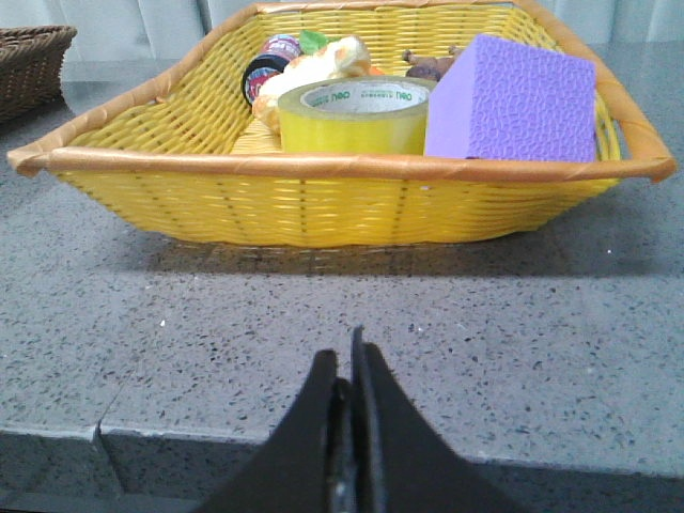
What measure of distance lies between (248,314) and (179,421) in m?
0.062

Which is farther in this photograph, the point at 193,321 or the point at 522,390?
the point at 193,321

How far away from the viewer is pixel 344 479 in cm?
9.7

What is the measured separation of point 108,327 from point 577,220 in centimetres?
25.2

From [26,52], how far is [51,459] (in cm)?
45.3

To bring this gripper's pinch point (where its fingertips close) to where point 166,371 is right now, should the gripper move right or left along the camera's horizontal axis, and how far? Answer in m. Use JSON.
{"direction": "left", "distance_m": 0.073}

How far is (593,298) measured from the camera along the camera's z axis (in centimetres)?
23.8

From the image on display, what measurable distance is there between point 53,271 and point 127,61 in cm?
56.9

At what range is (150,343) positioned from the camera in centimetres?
23.1

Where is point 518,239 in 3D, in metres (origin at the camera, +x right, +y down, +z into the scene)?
(0.097, -0.002, 0.284)

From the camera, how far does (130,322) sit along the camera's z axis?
24.4 centimetres

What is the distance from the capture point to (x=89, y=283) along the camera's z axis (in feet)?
0.896

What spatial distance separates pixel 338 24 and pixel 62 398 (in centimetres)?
45.3

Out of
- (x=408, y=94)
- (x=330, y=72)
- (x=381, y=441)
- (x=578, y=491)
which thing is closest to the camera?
(x=381, y=441)

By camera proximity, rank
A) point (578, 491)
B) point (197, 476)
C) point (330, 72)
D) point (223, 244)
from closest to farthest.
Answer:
point (578, 491) → point (197, 476) → point (223, 244) → point (330, 72)

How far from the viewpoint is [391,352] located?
217mm

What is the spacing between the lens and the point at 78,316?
0.250 m

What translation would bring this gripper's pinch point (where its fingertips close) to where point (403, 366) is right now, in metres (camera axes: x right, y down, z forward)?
(0.023, 0.017, 0.093)

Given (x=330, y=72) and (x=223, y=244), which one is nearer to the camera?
(x=223, y=244)

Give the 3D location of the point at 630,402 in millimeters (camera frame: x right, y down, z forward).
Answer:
(103, 56, 188)

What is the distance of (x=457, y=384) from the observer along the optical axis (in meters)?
0.200

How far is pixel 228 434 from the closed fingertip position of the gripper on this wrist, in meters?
0.089

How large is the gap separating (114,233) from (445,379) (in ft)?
0.716

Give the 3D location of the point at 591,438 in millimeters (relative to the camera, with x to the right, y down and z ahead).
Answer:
(84, 65, 176)

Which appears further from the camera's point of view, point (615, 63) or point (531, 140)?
point (615, 63)

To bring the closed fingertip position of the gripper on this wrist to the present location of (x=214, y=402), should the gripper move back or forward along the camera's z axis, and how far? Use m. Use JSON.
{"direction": "forward", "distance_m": 0.083}

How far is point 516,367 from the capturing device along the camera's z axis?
0.674ft
